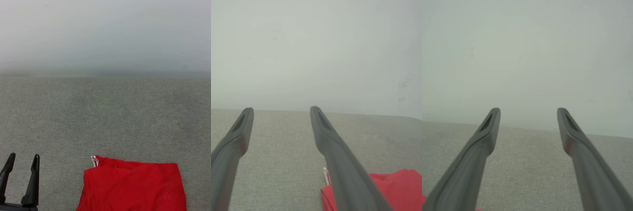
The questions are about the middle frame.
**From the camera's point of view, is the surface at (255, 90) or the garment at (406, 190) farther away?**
the surface at (255, 90)

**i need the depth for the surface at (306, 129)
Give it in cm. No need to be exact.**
42 cm

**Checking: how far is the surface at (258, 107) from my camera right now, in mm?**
693 mm

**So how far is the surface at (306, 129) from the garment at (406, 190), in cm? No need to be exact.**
25 cm

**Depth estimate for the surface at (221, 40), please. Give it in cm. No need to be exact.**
53 cm

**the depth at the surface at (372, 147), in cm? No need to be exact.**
41 cm

